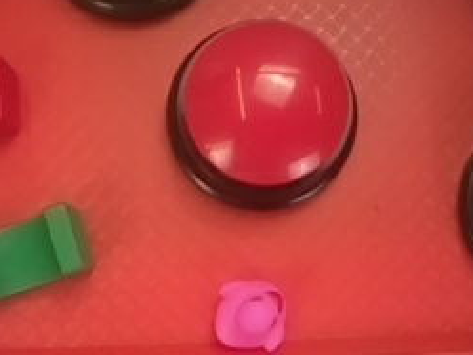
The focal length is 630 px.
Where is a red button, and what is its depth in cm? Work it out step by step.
Location: (266, 94)
Edges: (178, 104), (353, 104)
Apparent span = 353 - 178 = 175 px
Actual span: about 7.7 cm
Distance = focal length * actual span / apparent span = 630 * 7.7 / 175 = 27.7 cm
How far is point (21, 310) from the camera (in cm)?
29.4
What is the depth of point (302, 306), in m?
0.295
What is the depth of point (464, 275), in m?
0.297
